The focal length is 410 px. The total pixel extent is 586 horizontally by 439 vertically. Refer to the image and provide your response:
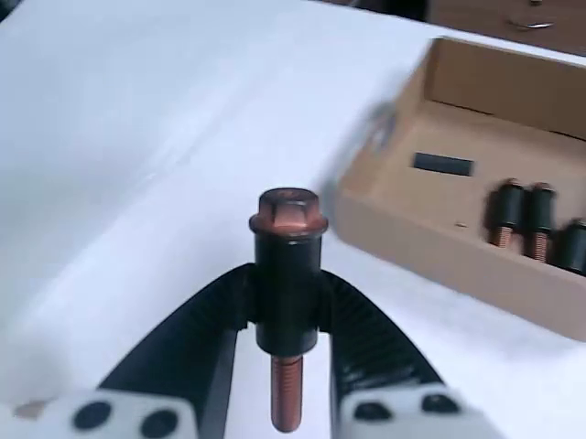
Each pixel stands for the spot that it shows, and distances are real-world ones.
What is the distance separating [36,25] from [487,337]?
0.709m

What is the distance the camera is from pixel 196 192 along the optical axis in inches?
15.20

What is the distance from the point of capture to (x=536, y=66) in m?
0.335

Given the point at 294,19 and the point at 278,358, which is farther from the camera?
the point at 294,19

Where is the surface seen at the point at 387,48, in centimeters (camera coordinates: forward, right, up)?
(47.3, 9.9, 19.6)

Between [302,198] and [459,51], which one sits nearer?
[302,198]

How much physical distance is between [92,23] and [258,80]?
0.298 m

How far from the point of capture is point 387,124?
1.108ft

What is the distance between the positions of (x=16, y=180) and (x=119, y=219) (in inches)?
5.36

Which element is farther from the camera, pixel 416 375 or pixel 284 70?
pixel 284 70

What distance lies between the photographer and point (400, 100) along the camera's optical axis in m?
0.345

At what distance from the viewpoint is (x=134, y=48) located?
534 millimetres

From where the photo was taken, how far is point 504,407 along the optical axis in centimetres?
25.6

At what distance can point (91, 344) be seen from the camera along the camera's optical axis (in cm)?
31.3

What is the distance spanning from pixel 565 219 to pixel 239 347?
26.7 centimetres

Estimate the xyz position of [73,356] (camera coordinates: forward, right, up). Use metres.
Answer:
(0.309, -0.169, -0.102)

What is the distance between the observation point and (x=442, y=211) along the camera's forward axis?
34.0 cm

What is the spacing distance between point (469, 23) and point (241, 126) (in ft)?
3.648

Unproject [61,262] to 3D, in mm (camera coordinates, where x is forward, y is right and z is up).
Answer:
(358, -207, -37)

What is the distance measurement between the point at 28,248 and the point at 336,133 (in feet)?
0.992

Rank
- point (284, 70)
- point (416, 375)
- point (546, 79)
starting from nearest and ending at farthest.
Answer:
1. point (416, 375)
2. point (546, 79)
3. point (284, 70)

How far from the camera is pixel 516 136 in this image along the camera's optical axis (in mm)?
374

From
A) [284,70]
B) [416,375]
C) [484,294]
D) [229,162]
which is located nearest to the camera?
[416,375]
